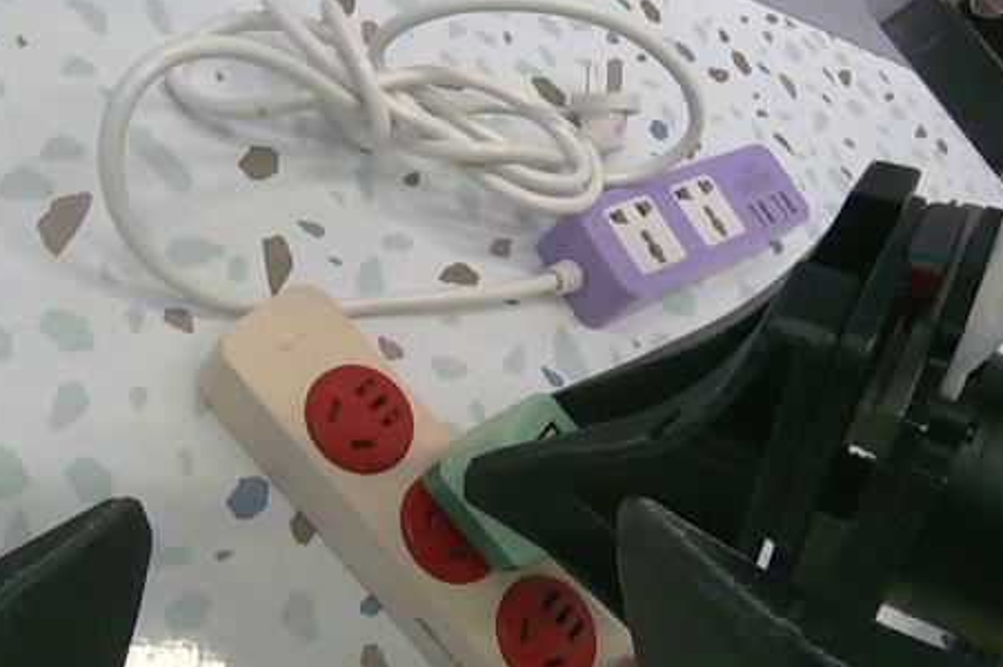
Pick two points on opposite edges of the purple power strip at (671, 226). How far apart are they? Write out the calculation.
Real span ≈ 5.1 cm
Edge pixels: (650, 182), (697, 280)
Apparent span = √((697 − 650)² + (280 − 182)²) = 109 px
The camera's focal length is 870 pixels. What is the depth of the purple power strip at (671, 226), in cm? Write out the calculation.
Distance from the camera = focal length × real span ÷ apparent span = 870 × 5.1 ÷ 109 = 40.7 cm
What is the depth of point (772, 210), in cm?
43.0
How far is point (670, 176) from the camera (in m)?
0.402
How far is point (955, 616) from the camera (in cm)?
16.1
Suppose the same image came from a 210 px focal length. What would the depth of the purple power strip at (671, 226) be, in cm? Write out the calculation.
Distance from the camera = focal length × real span ÷ apparent span = 210 × 5.1 ÷ 109 = 9.8 cm
